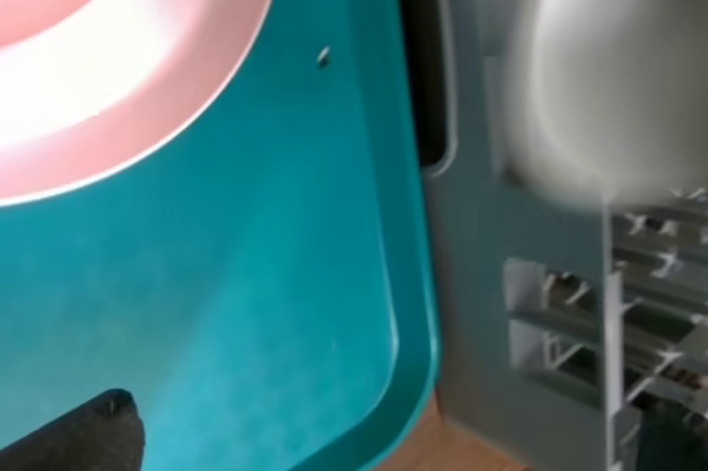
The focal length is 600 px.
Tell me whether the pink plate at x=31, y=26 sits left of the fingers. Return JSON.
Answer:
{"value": true}
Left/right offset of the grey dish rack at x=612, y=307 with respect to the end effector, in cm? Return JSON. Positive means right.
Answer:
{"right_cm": 8.6}
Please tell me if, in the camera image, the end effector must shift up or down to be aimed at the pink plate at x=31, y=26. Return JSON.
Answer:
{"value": "up"}
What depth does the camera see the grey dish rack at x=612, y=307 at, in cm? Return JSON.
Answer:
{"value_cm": 22.9}
